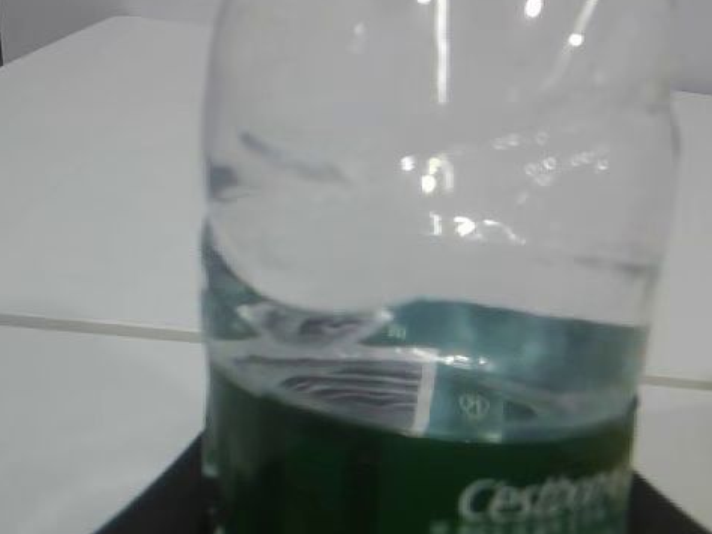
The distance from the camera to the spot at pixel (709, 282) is 334 mm.
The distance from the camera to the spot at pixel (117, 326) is 246 mm.
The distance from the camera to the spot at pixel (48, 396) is 210 mm.
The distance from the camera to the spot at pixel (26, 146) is 389 mm.
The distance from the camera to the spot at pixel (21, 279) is 266 mm.
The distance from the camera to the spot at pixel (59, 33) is 779 mm.
